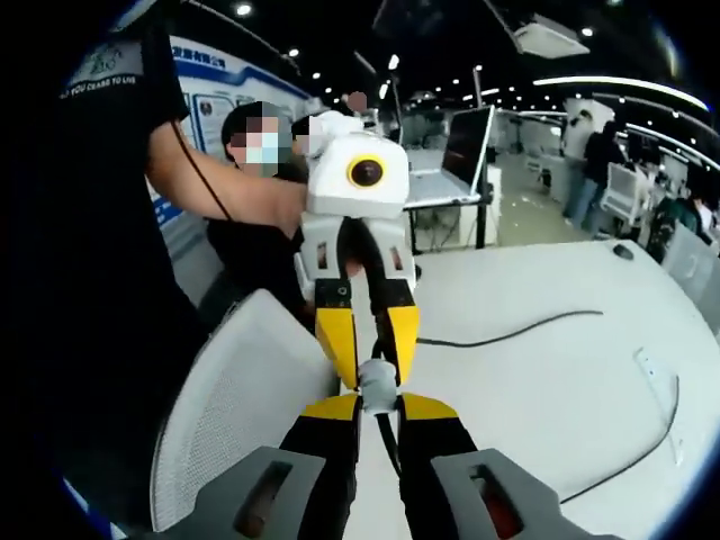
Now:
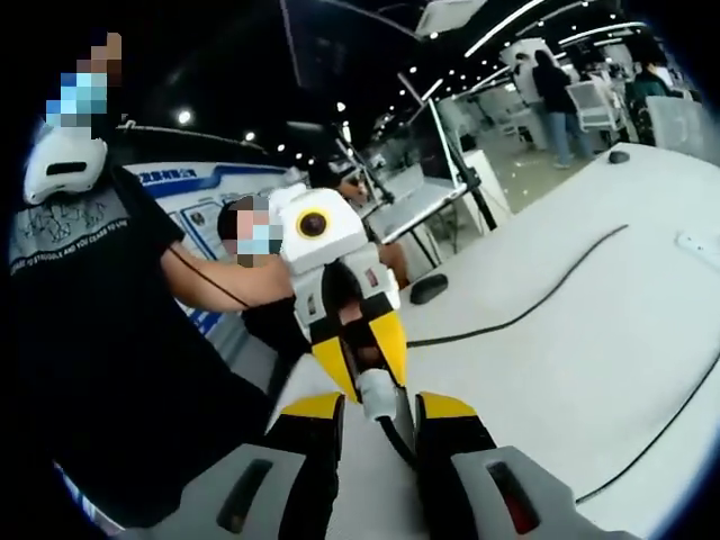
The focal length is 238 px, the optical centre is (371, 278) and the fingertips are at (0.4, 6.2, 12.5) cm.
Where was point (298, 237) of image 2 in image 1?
[343, 178]
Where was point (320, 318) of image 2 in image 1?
[331, 278]
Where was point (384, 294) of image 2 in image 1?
[406, 282]
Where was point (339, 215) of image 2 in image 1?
[395, 176]
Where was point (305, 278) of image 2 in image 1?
[319, 221]
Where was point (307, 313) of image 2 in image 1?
[315, 264]
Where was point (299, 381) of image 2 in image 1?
[247, 317]
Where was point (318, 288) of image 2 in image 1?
[334, 241]
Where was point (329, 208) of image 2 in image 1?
[389, 164]
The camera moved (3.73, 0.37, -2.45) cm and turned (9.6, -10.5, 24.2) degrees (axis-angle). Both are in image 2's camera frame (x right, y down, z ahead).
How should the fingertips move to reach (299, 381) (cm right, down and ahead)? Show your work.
Match in image 1: (247, 317)
Lens distortion: too large to triangulate
Depth: about 30.6 cm
Right of the camera: about -10.1 cm
Down from the camera: about 14.8 cm
Offset = (right, down, depth) - fingertips = (-10.1, 14.8, 30.6) - (0.4, 6.2, 12.5) = (-10.5, 8.6, 18.1) cm
Between the fingers? no
